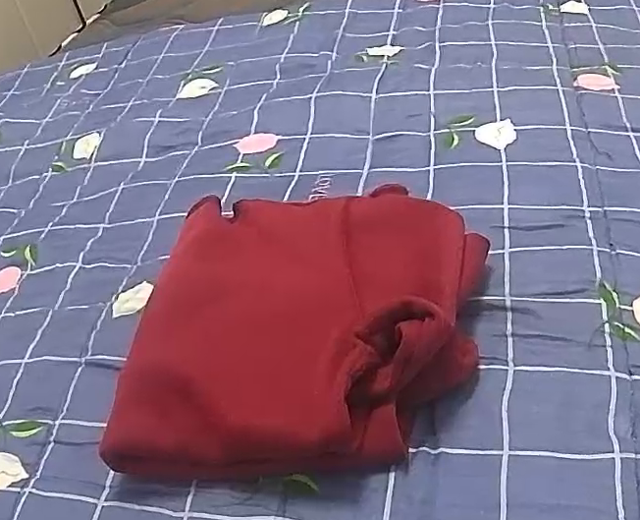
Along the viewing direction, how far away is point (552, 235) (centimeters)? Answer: 58.8 centimeters
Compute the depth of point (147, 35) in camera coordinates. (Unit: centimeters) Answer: 115.1 centimeters
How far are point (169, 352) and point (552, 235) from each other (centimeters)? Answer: 32.1 centimeters
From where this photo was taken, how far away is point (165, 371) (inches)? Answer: 18.7 inches
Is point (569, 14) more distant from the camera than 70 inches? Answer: no
